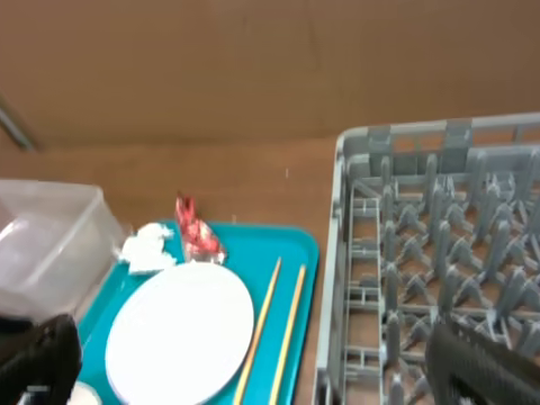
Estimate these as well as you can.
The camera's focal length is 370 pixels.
Please estimate the fingertips' distance from the grey dish rack @ (473, 226). [inches]
Answer: 17.7
Would the plate @ (180, 333) remain out ahead of the end effector after it moves 22 inches forward? Return a boolean.
Answer: false
How far left/right must the TCP travel to sit in line with the plate @ (180, 333), in inches?
Answer: 3.5 to the left
